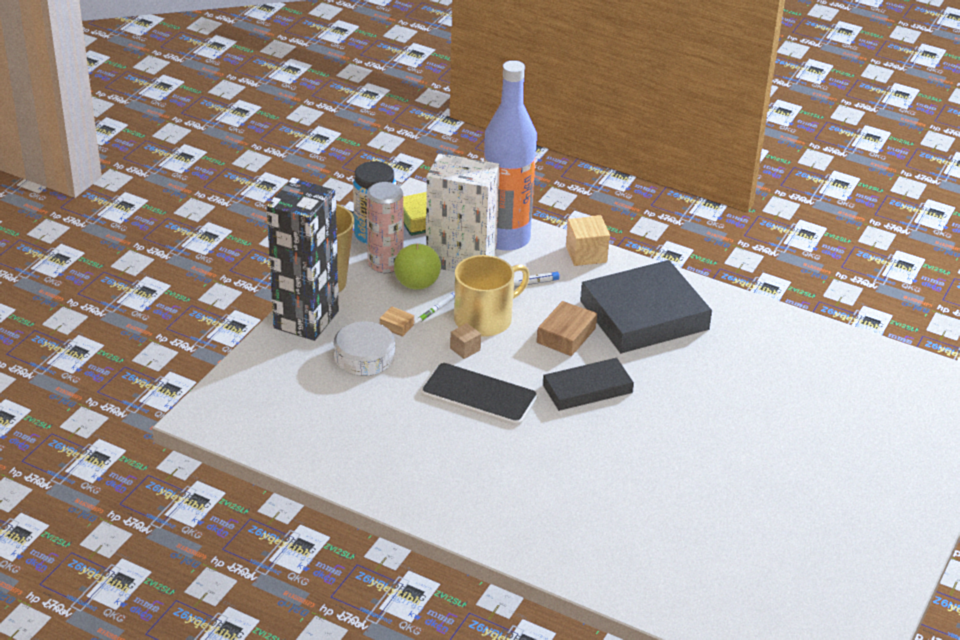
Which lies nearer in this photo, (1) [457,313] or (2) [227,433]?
(2) [227,433]

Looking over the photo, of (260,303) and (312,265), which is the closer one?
(312,265)

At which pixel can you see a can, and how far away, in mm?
[364,348], 2467 mm

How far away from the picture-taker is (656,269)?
2621mm

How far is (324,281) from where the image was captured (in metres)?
2.502

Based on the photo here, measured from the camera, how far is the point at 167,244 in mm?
4124

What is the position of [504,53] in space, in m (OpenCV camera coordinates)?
(0.060, -0.654, 4.373)

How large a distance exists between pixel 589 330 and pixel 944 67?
264.3cm

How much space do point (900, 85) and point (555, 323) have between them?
8.317 feet

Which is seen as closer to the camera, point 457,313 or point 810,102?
point 457,313

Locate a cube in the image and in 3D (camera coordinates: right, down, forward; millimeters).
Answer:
(465, 341), at (-20, 30, 2491)

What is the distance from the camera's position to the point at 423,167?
4398mm

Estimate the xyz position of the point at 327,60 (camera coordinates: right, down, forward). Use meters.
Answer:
(-0.409, -0.696, 4.781)

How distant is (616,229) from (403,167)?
0.565 m

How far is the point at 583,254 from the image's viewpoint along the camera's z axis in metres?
2.673

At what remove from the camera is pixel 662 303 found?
8.395ft

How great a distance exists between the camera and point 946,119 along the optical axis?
4.638 m

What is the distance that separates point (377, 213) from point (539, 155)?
1.909 metres

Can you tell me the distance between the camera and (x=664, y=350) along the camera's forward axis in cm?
253.6
